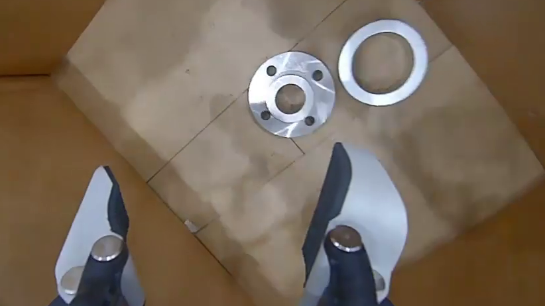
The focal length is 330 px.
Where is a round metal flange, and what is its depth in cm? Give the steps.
Location: (299, 69)
Endpoints: (248, 94), (334, 94)
Size in the image = 334 - 248 = 86 px
Actual size: about 5.8 cm
Distance from the camera = focal length * actual size / size in the image = 330 * 5.8 / 86 = 22.3 cm
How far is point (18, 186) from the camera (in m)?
0.18
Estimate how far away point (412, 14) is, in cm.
19.5
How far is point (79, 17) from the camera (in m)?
0.23
